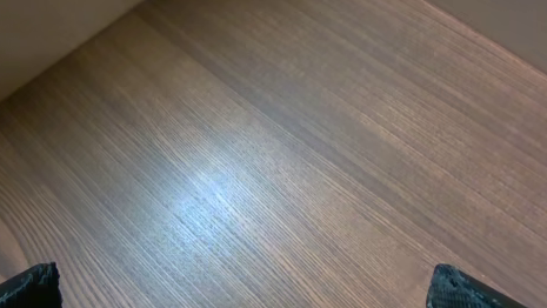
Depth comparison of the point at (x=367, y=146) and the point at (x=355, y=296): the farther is the point at (x=367, y=146).
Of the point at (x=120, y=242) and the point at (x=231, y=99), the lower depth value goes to the point at (x=120, y=242).
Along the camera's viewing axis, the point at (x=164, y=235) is 38.7 cm out.
